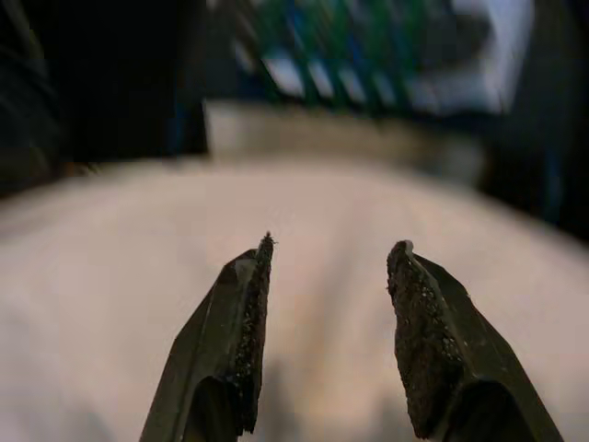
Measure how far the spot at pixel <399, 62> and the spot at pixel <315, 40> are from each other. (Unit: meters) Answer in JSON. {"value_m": 0.09}
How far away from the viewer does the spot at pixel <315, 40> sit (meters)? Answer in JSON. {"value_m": 0.38}
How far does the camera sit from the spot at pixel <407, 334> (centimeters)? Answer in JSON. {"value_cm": 9}
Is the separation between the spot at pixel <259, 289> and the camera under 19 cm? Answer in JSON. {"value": true}
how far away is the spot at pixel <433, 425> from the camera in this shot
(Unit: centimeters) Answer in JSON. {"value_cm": 8}
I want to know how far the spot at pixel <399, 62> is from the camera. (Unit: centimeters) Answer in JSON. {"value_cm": 36}
